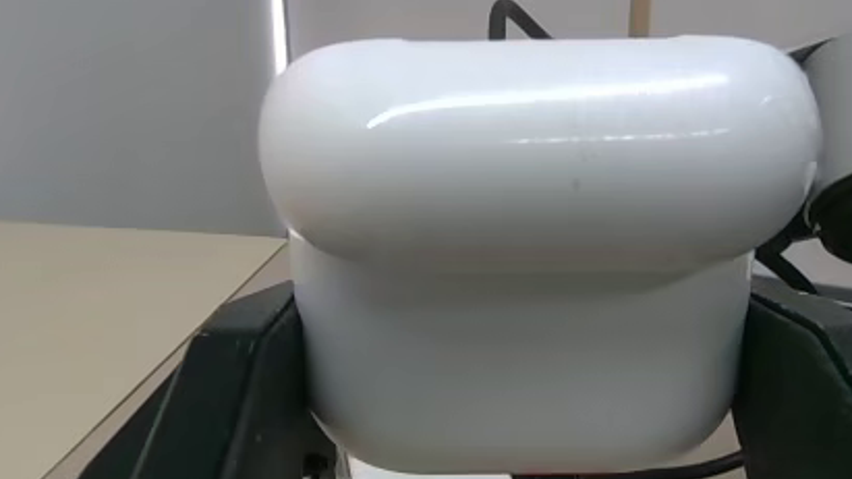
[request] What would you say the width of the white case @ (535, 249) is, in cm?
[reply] 4.6cm.
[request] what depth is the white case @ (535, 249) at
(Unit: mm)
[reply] 76mm.
